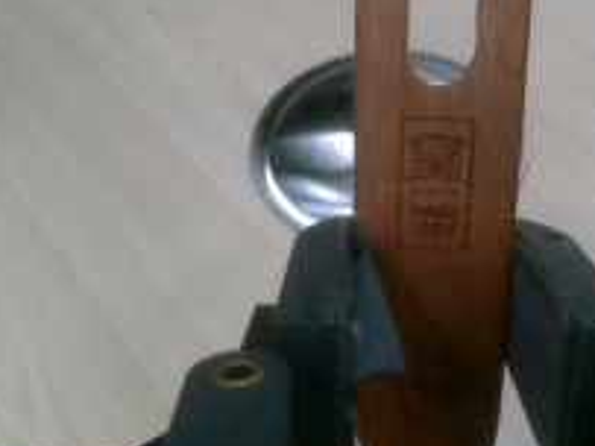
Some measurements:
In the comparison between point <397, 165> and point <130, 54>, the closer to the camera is point <397, 165>.
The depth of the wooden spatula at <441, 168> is 8.8cm.
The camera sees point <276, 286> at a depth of 30.0cm.
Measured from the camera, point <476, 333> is 9.0cm away.
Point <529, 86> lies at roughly 35.7cm from the camera.
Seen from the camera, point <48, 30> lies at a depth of 43.7cm.
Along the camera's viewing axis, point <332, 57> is 39.1cm out.
